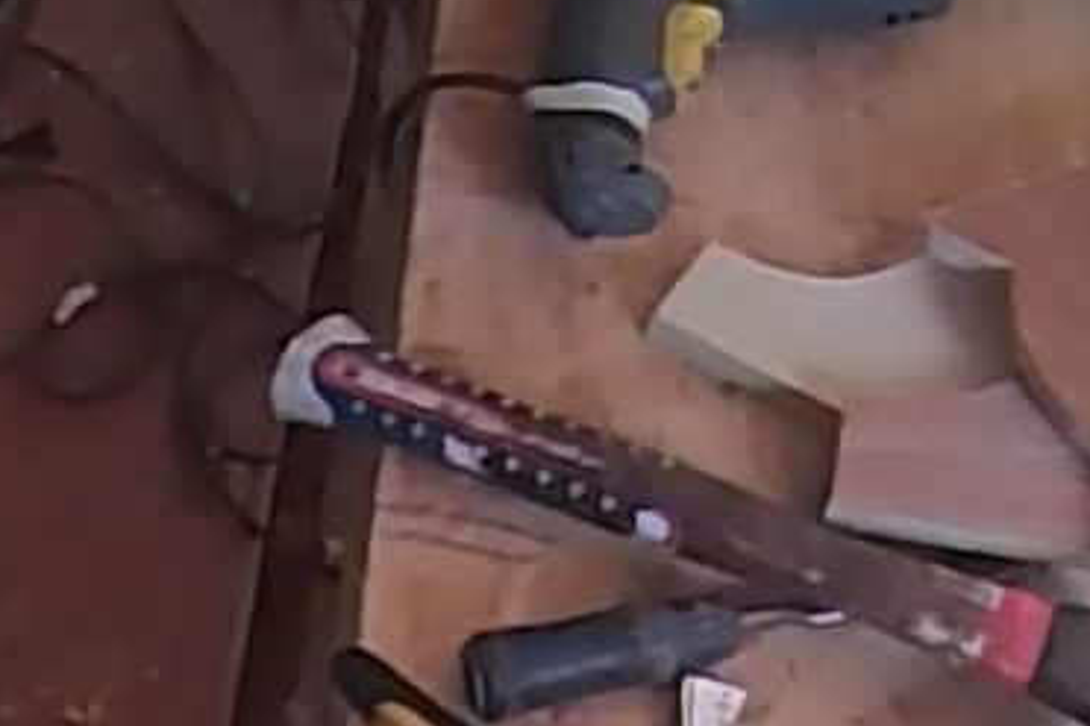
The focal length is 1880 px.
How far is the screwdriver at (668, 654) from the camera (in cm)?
61.2
